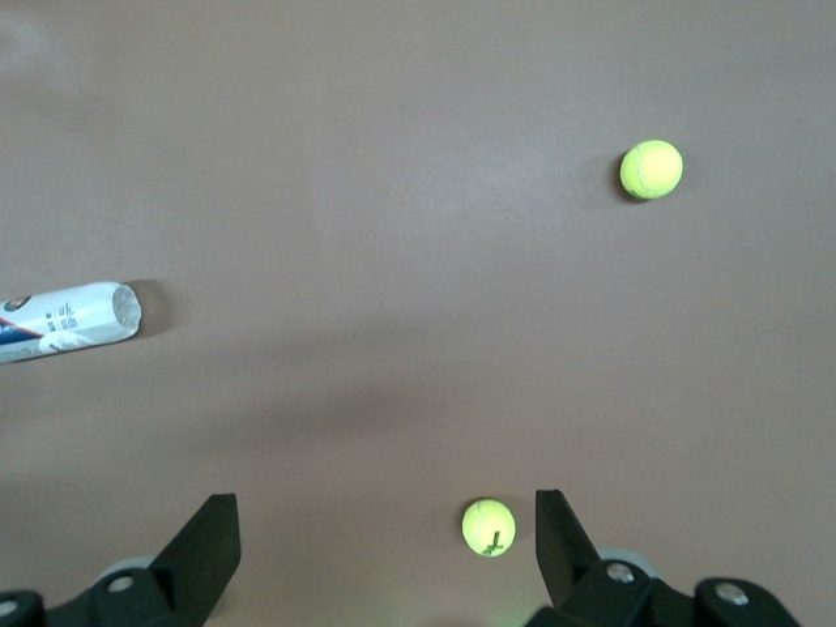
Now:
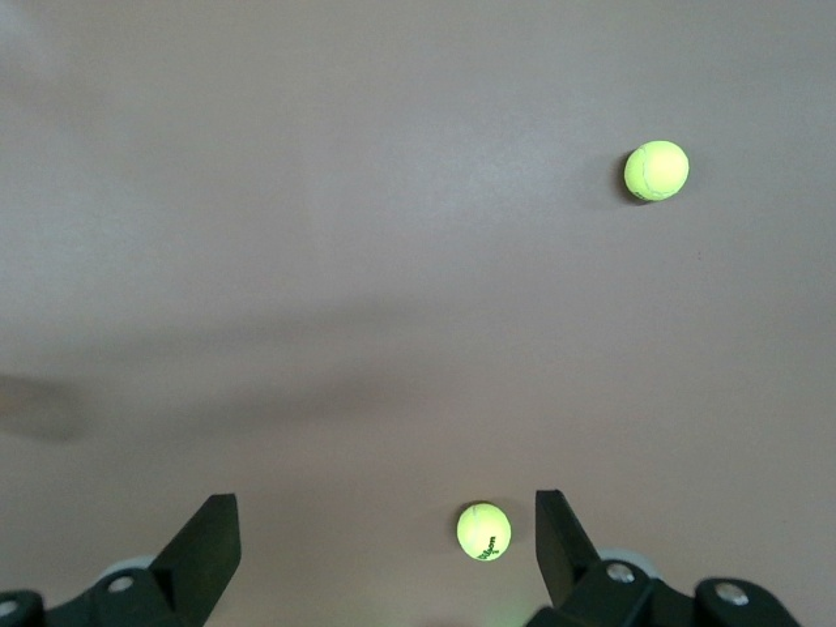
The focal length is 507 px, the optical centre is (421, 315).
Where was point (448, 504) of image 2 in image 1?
[453, 501]
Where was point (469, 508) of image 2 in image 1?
[474, 504]
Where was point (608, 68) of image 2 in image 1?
[602, 72]
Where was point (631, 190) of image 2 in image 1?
[627, 189]
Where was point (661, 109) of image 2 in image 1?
[655, 110]
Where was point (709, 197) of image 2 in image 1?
[705, 195]
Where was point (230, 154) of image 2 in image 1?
[239, 161]
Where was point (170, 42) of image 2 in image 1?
[182, 56]
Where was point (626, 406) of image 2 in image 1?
[627, 403]
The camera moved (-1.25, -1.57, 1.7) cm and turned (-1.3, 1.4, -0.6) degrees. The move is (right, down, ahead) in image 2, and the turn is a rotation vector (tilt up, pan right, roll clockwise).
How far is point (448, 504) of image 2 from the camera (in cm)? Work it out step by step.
Match in image 1: (453, 501)
Lens distortion: small
Corrected for the turn = (453, 501) rotated by (1.3, -1.4, 0.6) degrees = (439, 488)
Shift in y = 488 − 504 = -16 px
Pixels from centre = 488 − 315 = 173 px
Depth = (focal length × move down − pixels from centre × move ahead) / shift = (507 × (-1.57) − 173 × 1.7) / (-16) = (-795.99 − 294.1) / (-16) = -1090.09 / (-16) = 68.1 cm
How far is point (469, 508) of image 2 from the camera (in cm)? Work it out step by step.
Match in image 1: (474, 504)
Lens distortion: small
Corrected for the turn = (474, 504) rotated by (1.3, -1.4, 0.6) degrees = (459, 491)
Shift in y = 491 − 508 = -17 px
Pixels from centre = 491 − 315 = 176 px
Depth = (focal length × move down − pixels from centre × move ahead) / shift = (507 × (-1.57) − 176 × 1.7) / (-17) = (-795.99 − 299.2) / (-17) = -1095.19 / (-17) = 64.4 cm
